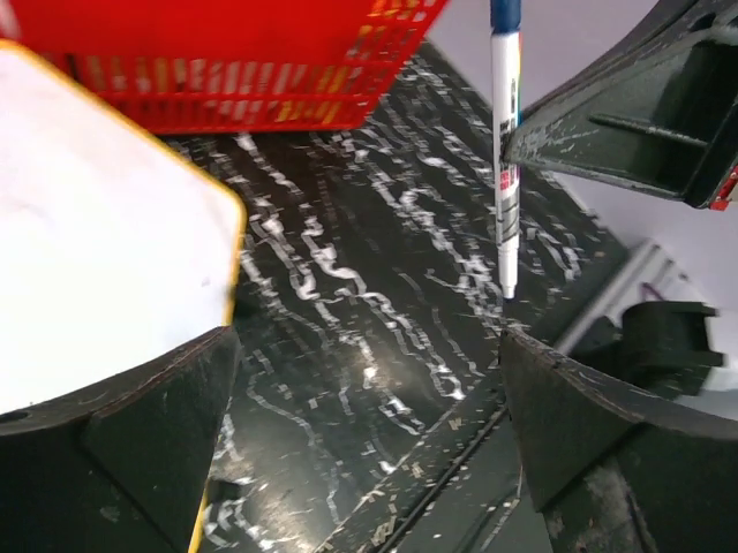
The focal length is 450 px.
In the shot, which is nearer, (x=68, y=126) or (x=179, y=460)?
(x=179, y=460)

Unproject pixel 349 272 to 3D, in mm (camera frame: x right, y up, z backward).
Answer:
(-21, 9, -467)

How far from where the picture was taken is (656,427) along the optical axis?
68 mm

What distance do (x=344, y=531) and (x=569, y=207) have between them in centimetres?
52.6

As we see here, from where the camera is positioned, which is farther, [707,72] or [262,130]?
[262,130]

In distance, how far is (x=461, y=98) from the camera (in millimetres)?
671

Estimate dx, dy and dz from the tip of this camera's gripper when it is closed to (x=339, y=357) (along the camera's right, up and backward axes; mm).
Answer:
(-27, -53, -273)

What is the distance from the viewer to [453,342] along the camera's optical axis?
47.7cm

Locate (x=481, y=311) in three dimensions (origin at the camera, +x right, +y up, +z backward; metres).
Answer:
(0.125, -0.035, -0.508)

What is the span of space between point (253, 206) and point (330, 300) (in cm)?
12.5

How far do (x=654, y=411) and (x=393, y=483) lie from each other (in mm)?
354

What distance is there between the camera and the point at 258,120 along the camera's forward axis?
0.470 m

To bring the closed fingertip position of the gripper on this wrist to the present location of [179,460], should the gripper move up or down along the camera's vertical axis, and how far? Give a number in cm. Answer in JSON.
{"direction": "down", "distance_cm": 2.3}

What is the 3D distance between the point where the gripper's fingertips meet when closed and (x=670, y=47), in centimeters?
15.3

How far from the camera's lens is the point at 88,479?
0.235 ft

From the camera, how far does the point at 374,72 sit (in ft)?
1.492

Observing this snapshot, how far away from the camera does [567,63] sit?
63.2 cm

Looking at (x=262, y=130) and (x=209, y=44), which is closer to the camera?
(x=209, y=44)

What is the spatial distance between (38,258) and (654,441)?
0.309m

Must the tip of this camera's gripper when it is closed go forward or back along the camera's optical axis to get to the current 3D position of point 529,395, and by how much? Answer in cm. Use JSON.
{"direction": "back", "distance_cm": 3.2}

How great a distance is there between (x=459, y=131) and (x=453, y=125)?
1.3cm

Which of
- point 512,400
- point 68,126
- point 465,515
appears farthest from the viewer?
point 465,515

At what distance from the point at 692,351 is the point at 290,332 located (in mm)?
354

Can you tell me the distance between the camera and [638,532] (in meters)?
0.070

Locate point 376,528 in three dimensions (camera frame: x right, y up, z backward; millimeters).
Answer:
(5, -211, -380)

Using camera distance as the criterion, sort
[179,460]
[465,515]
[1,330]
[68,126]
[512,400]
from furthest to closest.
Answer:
[465,515] → [68,126] → [1,330] → [512,400] → [179,460]

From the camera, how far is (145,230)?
1.068 feet
